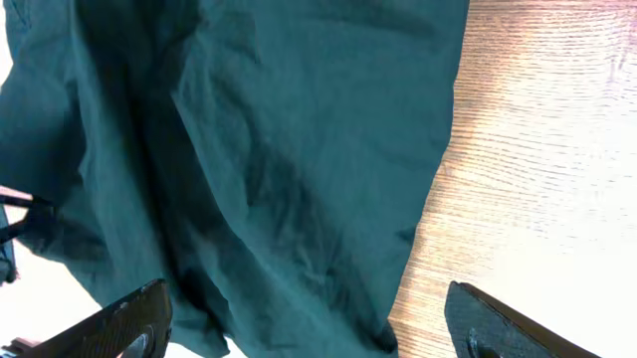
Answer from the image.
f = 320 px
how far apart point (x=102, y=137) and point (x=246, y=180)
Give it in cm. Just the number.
13.4

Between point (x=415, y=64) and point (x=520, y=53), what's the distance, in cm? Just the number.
5.8

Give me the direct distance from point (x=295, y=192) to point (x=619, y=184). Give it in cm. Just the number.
20.1

